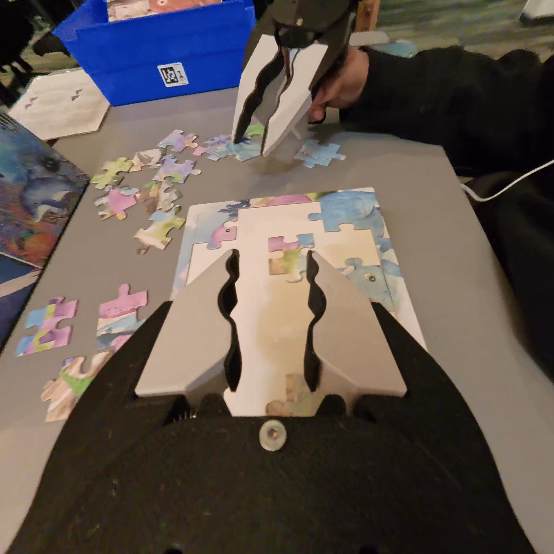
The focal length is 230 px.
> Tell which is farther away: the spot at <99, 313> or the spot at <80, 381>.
In terms of distance to the camera, between the spot at <99, 313> and the spot at <80, 381> the larger belongs to the spot at <99, 313>.
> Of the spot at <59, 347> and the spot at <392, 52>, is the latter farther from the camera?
Yes.
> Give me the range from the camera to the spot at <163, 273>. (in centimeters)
In camera coordinates, the spot at <163, 273> has a depth of 23.8 cm.
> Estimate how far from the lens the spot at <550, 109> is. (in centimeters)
The camera is separated from the spot at <550, 109> by 23.0 cm.
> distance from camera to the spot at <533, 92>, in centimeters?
The estimated depth of the spot at <533, 92> from the camera is 23.7 cm.
